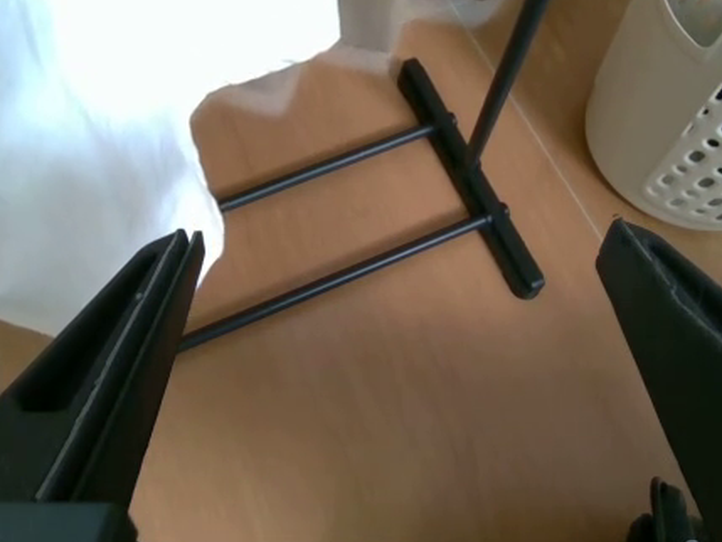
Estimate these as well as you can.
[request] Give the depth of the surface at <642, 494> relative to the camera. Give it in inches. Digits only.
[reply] 26.4
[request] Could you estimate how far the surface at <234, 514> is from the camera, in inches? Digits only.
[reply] 25.9
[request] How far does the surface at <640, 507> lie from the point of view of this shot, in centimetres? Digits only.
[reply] 66.4
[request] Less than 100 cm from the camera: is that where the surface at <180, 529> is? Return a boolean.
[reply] True
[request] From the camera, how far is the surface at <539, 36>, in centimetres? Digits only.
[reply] 91.5
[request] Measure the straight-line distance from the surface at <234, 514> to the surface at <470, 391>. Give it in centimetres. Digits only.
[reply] 32.7
